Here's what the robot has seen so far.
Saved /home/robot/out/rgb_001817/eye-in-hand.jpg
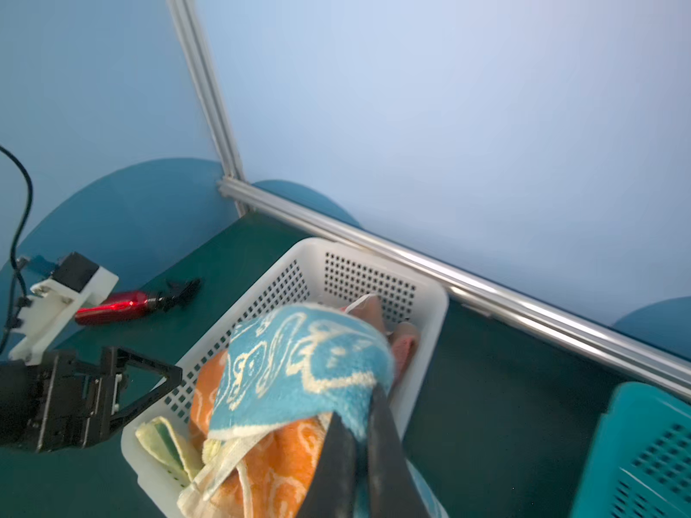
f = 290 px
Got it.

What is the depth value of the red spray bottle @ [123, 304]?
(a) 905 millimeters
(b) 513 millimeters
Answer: b
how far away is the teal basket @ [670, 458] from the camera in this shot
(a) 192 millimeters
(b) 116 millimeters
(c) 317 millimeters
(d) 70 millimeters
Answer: c
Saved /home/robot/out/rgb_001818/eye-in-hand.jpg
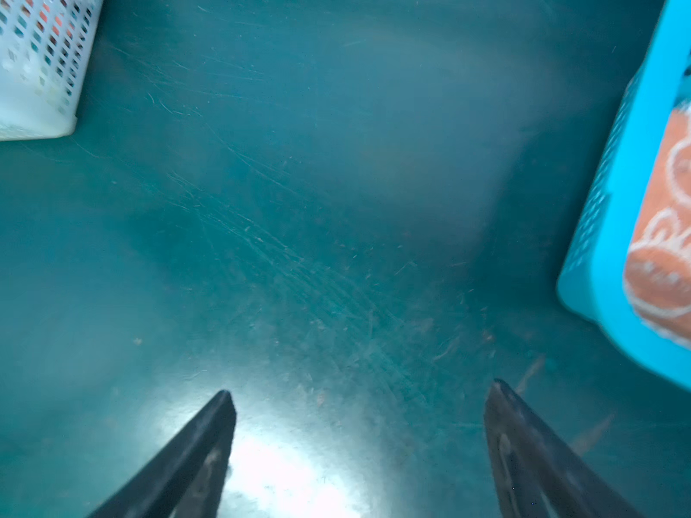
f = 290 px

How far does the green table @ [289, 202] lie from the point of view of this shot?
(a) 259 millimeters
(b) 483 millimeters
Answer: a
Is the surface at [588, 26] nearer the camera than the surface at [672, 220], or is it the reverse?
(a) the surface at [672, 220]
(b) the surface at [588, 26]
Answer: a
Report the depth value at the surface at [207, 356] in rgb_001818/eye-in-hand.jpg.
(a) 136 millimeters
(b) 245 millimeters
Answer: b
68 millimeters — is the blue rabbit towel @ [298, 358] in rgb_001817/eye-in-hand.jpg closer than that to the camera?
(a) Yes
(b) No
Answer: b
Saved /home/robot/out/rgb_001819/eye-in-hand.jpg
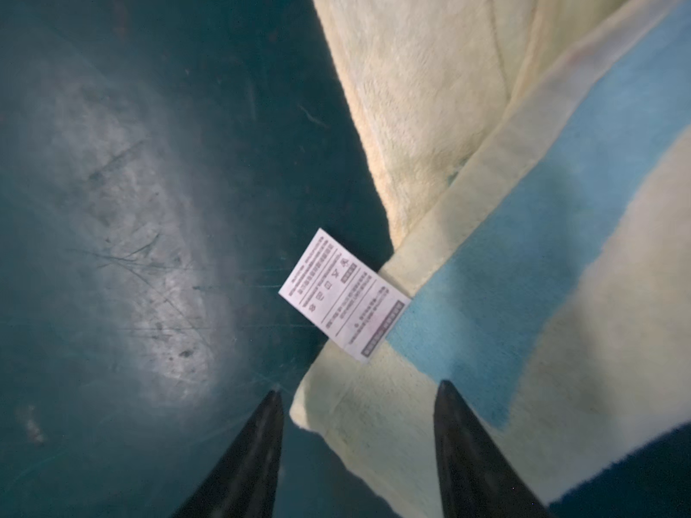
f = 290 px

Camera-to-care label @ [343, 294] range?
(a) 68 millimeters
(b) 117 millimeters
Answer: b
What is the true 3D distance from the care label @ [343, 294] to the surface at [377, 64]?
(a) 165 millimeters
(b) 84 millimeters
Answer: b
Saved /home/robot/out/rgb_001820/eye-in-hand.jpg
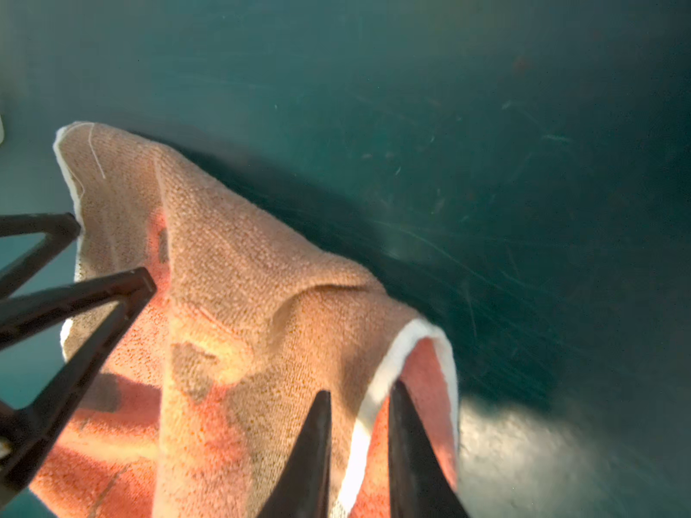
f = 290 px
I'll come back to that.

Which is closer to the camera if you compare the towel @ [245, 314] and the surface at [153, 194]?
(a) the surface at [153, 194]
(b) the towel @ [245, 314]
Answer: b
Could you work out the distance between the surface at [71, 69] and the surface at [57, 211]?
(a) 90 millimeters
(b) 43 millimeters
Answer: a
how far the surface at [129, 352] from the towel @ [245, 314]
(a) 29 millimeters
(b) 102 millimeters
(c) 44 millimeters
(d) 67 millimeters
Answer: b
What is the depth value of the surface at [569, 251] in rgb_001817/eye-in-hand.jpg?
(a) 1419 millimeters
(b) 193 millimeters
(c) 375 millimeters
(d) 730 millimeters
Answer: c
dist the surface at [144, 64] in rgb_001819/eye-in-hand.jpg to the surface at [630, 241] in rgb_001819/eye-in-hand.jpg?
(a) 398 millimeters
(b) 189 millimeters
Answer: b
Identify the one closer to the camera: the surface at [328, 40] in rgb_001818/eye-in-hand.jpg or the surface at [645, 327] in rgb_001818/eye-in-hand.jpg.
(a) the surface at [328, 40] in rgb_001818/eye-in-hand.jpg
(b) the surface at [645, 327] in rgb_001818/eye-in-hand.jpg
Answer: b
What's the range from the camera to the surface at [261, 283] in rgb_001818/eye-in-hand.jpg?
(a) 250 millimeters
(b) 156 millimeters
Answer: a
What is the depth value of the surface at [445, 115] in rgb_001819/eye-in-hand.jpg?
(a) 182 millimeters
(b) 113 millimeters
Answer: b
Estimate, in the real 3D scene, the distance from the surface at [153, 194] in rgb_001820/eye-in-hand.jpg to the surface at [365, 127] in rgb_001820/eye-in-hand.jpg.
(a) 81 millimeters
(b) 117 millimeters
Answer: b
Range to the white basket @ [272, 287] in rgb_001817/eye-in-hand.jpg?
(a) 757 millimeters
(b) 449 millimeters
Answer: b
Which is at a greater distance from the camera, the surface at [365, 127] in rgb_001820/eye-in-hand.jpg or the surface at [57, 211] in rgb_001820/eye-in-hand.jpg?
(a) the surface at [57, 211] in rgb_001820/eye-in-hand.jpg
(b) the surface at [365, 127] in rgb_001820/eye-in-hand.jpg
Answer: a
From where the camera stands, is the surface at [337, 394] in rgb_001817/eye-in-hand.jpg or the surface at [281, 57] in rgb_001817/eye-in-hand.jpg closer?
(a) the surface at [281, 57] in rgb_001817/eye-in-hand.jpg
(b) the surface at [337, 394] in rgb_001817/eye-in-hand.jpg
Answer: b
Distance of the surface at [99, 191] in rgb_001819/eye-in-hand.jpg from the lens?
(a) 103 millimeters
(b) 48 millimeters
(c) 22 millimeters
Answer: a
